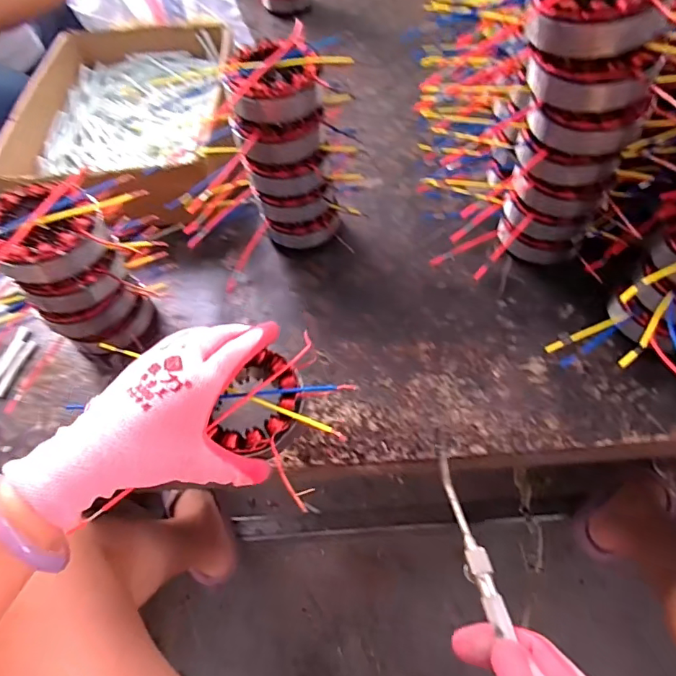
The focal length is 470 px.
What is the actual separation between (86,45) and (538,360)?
72.8cm

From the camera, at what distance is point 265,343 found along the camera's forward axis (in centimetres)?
35.1

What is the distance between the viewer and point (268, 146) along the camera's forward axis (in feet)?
1.377

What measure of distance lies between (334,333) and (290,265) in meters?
0.103

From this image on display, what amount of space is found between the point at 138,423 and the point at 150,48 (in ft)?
2.142

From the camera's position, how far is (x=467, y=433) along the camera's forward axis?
41.6cm

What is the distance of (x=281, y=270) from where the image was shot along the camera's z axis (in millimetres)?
523

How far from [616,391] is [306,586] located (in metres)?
0.663

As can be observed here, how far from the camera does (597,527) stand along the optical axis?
2.298ft

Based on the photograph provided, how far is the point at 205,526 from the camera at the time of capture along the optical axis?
0.703 metres

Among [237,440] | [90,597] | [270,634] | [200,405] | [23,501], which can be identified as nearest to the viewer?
[23,501]

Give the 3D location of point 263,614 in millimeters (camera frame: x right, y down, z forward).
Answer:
(-133, 493, 853)

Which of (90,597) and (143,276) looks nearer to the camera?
(90,597)

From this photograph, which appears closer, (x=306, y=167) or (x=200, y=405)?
(x=200, y=405)

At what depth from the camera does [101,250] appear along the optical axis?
382 mm

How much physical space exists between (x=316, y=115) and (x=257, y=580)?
2.618ft

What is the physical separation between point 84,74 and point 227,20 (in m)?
0.216

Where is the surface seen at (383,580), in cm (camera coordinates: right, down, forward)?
(8.0, 42.6, 84.1)

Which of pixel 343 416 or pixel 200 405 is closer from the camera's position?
pixel 200 405

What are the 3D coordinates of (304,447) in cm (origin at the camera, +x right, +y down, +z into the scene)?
(-3.0, 9.7, 41.9)

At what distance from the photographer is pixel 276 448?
340 millimetres

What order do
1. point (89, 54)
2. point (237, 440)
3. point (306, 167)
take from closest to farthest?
point (237, 440)
point (306, 167)
point (89, 54)

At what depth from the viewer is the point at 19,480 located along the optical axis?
264mm
